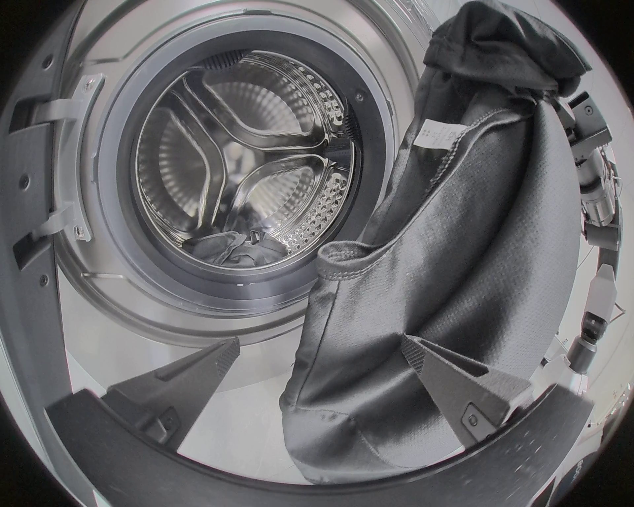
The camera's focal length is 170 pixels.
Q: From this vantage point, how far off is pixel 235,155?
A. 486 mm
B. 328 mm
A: B. 328 mm
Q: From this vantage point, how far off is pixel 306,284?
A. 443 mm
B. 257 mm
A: B. 257 mm
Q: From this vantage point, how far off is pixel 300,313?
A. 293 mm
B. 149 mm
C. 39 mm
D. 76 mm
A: A. 293 mm
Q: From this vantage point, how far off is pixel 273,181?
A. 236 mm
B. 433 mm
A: B. 433 mm
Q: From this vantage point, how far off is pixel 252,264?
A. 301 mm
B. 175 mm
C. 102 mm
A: A. 301 mm
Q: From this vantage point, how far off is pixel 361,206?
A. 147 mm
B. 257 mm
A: B. 257 mm
